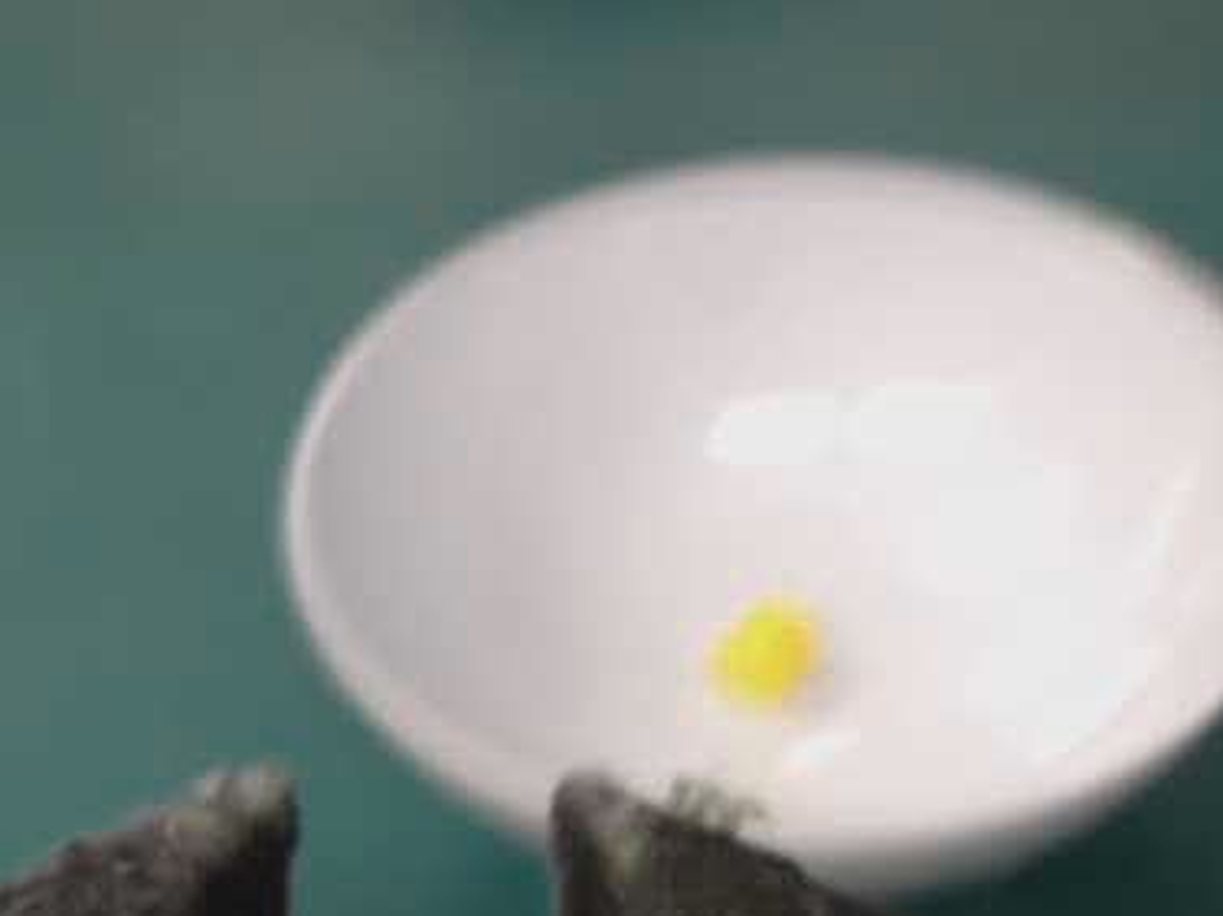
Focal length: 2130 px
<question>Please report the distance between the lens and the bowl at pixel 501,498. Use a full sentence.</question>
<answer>Looking through the camera, the bowl at pixel 501,498 is about 14.7 inches away.</answer>
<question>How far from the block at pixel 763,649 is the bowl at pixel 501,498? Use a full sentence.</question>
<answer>The direct distance between the bowl at pixel 501,498 and the block at pixel 763,649 works out to 2.2 inches.</answer>
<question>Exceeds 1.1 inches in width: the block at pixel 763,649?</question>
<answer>No</answer>
